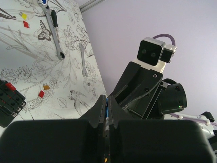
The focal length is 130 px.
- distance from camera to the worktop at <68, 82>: 20 in
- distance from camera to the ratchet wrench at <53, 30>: 20 in
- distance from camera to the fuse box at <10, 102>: 11 in
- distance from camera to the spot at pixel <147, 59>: 10 in
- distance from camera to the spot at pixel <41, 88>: 15 in
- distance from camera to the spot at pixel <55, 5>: 23 in
